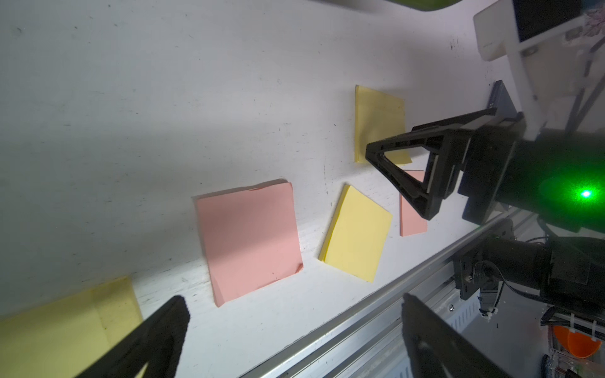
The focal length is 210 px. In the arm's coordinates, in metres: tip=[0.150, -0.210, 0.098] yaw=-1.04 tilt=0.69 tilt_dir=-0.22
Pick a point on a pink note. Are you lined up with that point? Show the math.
Pink note: pixel (250, 240)
Where the gripper would land if it went straight down: (247, 255)
Offset right in the image ~ 0.002 m
Offset up in the image ~ 0.012 m
Image right, in the arm's axes = (cos(yaw), sin(yaw)) = (cos(-1.04), sin(-1.04)) = (0.506, -0.862)
Image up, in the arm's axes = (-sin(yaw), cos(yaw)) = (0.862, 0.506)
Move = offset right * image right + offset up * image up = 0.002 * (0.506, -0.862) + 0.012 * (0.862, 0.506) = (0.011, 0.004) m
New position = tip + move = (0.150, -0.210) + (0.011, 0.004) = (0.161, -0.206) m
Length of the move = sqrt(0.011**2 + 0.004**2) = 0.012 m
Lined up (within 0.02 m)? 0.012 < 0.02, so yes
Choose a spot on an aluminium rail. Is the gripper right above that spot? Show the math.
Aluminium rail: pixel (376, 311)
Where the gripper would land if it went straight down: (247, 255)
Offset right in the image ~ 0.153 m
Offset up in the image ~ -0.085 m
Image right, in the arm's axes = (cos(yaw), sin(yaw)) = (cos(-1.04), sin(-1.04)) = (0.506, -0.862)
Image up, in the arm's axes = (-sin(yaw), cos(yaw)) = (0.862, 0.506)
Move = offset right * image right + offset up * image up = 0.153 * (0.506, -0.862) + (-0.085) * (0.862, 0.506) = (0.004, -0.175) m
New position = tip + move = (0.150, -0.210) + (0.004, -0.175) = (0.154, -0.385) m
Length of the move = sqrt(0.004**2 + (-0.175)**2) = 0.175 m
Lined up (within 0.02 m)? 0.175 >= 0.02, so no
